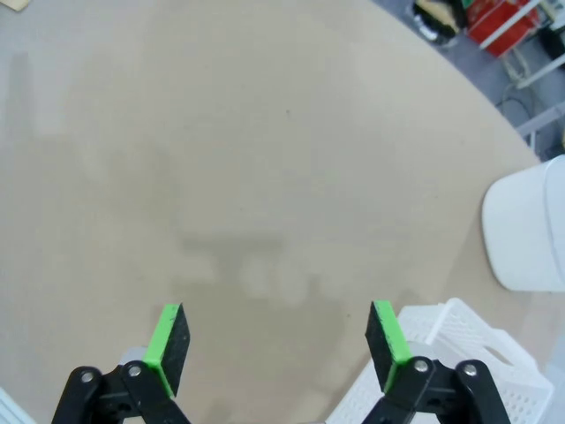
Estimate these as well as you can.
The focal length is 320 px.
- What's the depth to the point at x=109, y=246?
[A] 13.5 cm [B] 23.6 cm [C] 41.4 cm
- B
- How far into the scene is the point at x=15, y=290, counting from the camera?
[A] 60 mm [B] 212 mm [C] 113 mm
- B
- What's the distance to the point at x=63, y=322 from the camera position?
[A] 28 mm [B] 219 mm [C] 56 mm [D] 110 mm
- B
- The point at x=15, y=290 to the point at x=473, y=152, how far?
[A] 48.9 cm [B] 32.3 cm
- A
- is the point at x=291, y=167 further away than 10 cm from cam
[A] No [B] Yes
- B
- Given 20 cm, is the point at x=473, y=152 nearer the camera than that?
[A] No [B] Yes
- A
